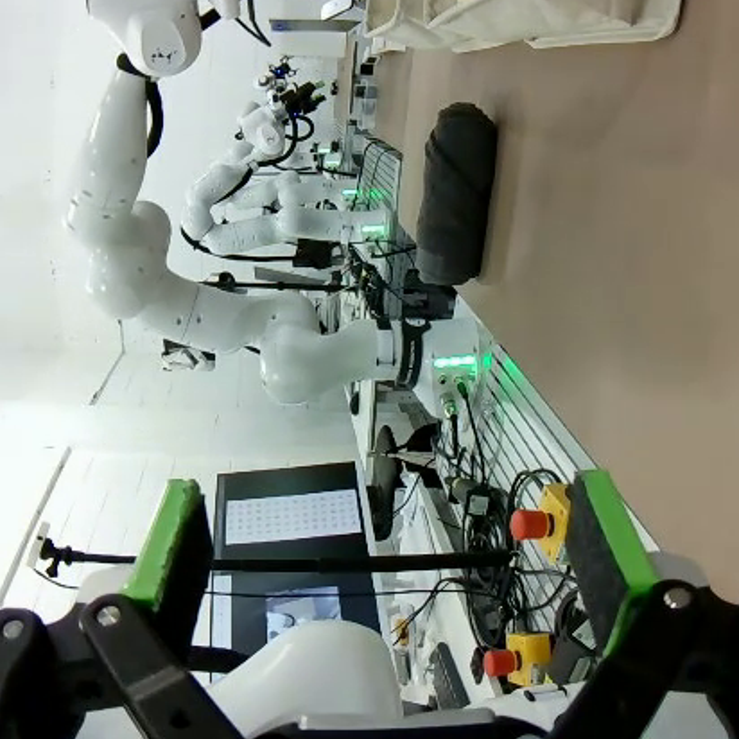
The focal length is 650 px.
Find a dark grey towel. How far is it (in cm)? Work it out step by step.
Pixel: (458, 189)
Opposite edges: (447, 285), (466, 103)
Apparent size = √((466 - 447)² + (285 - 103)²) = 183 px
Physical size ≈ 21.4 cm
Depth = focal length · physical size / apparent size = 650 · 21.4 / 183 = 76.0 cm
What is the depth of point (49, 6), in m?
3.999
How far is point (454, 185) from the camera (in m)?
0.720
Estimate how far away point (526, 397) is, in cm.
97.3
